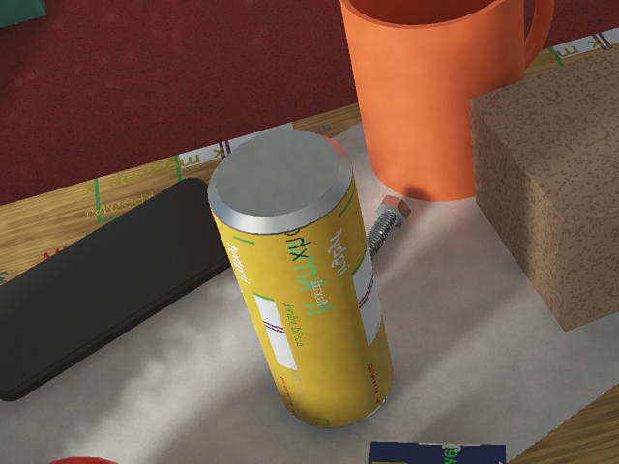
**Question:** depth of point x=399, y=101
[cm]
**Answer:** 44.3 cm

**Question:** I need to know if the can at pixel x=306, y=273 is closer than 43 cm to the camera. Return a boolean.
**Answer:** true

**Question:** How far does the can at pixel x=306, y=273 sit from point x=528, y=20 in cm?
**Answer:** 158.2 cm

